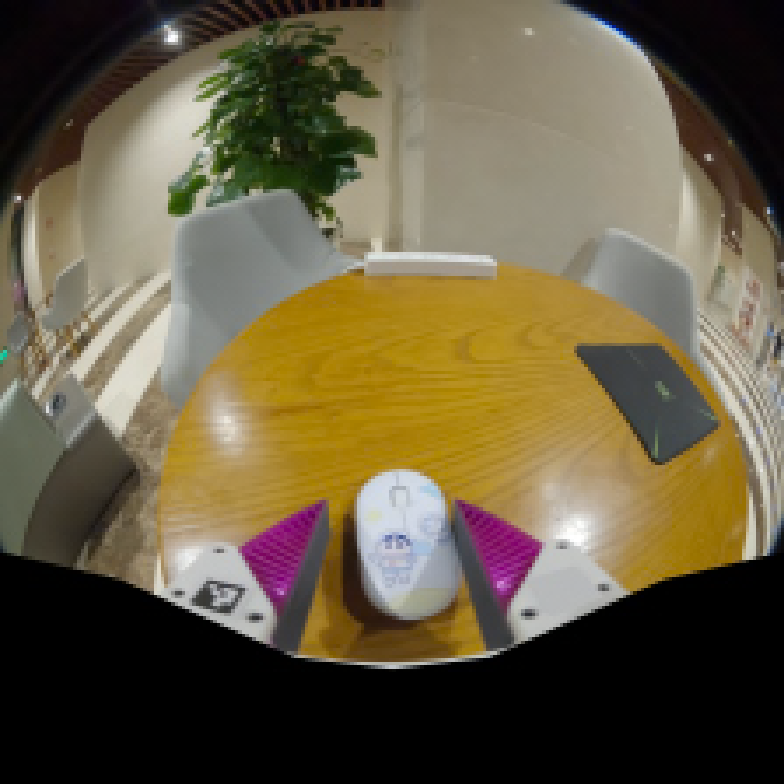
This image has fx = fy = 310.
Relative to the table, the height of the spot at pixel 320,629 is 0.0cm.
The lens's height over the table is 20.0cm.
